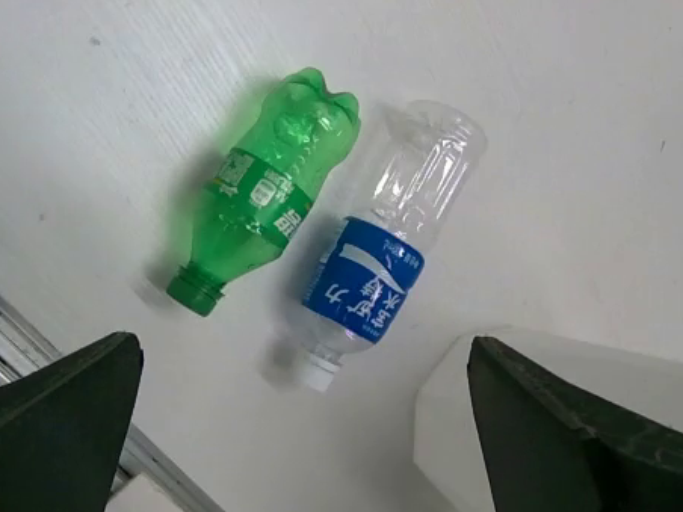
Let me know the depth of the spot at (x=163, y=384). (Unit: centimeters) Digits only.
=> 38.7
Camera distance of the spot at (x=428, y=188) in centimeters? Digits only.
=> 40.4
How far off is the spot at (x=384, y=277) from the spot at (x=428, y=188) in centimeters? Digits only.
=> 7.0
